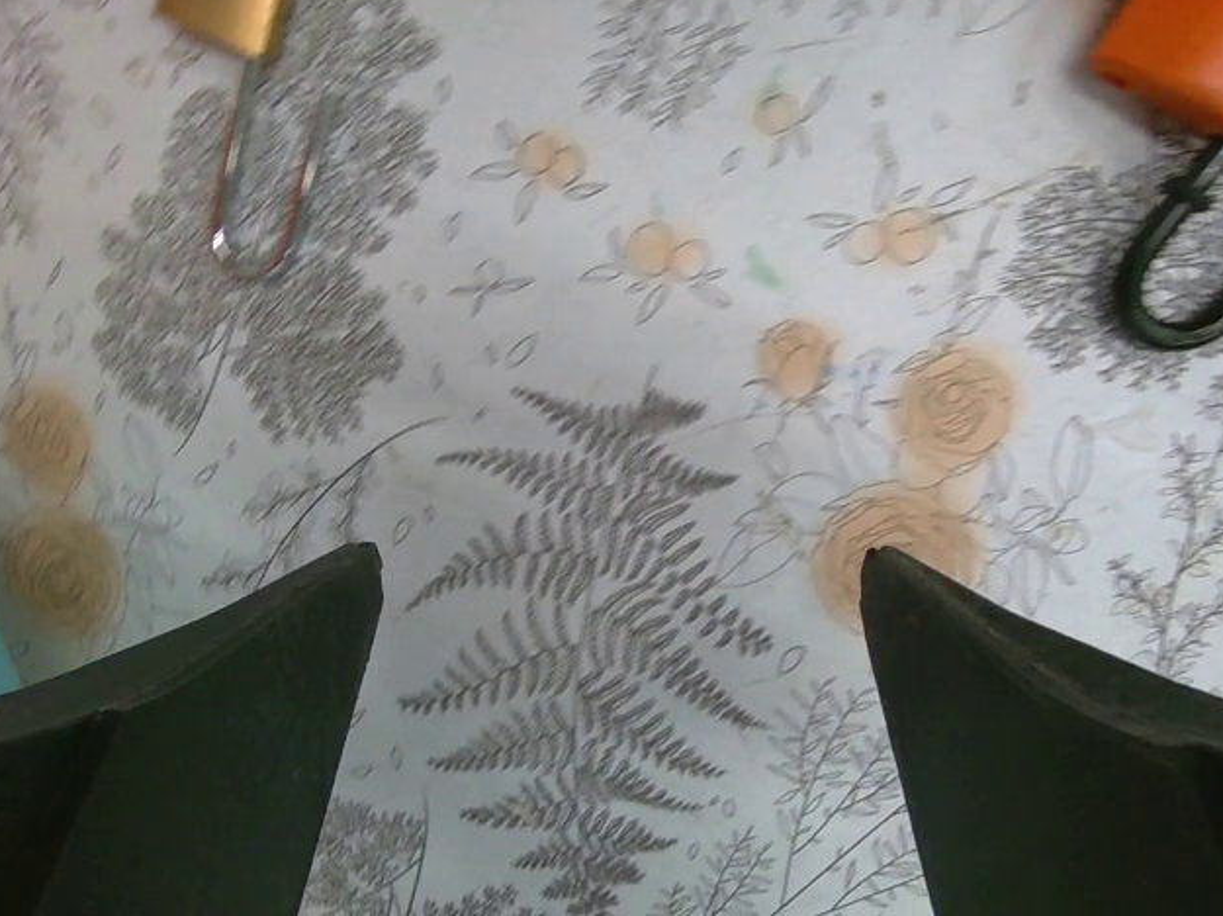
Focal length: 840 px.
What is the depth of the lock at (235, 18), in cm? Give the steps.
Real span ≈ 2.8 cm
Opposite edges: (167, 18), (284, 18)
Span in the image = 284 - 167 = 117 px
Distance = focal length × real span / span in the image = 840 × 2.8 / 117 = 20.1 cm
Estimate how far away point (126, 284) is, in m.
0.23
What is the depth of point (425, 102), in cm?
20.9
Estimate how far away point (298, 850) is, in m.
0.12
